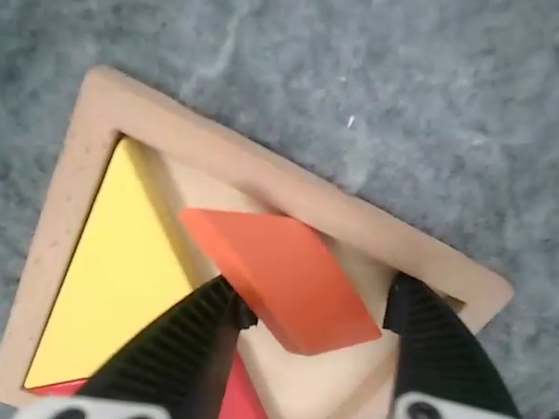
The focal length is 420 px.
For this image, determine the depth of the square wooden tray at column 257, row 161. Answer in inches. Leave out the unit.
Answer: 4
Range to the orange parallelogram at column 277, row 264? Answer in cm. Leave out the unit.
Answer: 11
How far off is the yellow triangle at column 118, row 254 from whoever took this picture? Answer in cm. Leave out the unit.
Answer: 12
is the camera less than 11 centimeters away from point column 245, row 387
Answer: No.
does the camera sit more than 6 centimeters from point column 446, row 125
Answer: Yes.
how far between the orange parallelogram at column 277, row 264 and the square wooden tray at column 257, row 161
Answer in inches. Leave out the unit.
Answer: 1
